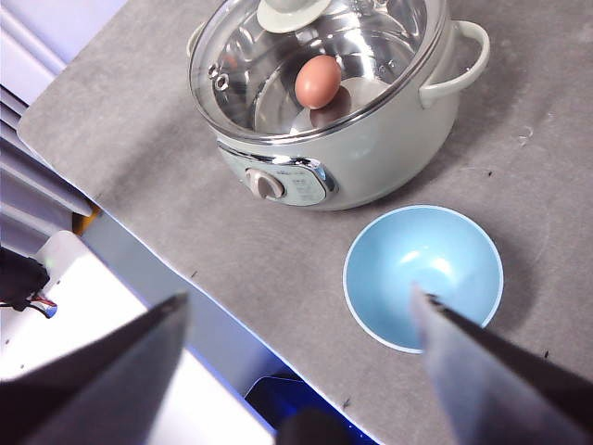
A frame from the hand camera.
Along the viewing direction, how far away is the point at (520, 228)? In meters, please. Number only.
0.37
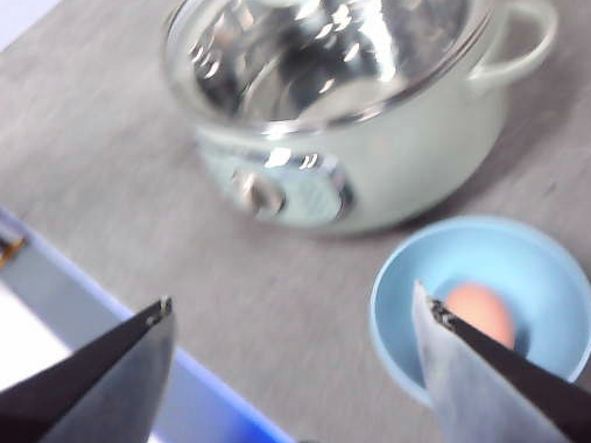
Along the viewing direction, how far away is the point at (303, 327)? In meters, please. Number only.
0.39
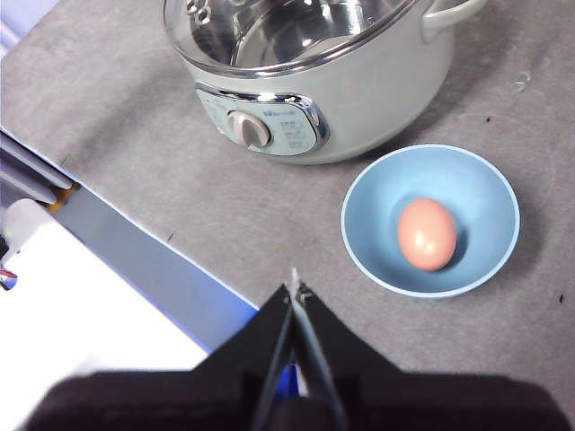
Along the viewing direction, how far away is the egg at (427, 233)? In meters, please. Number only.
0.30
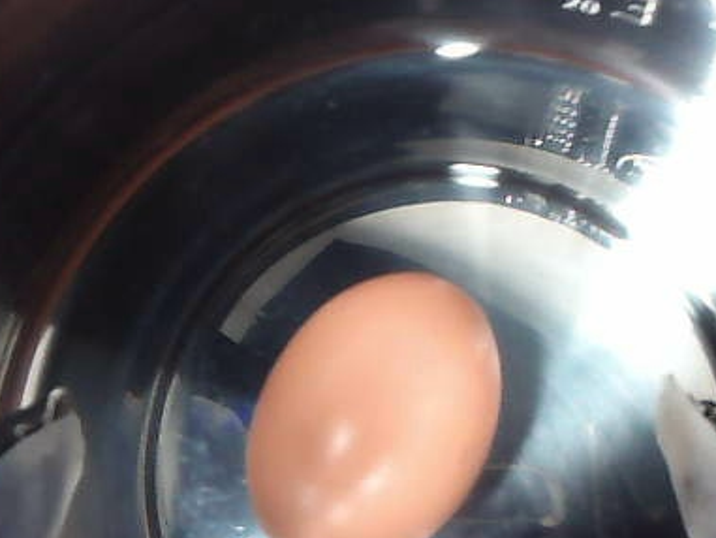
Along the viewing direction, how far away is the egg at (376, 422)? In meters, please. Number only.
0.14
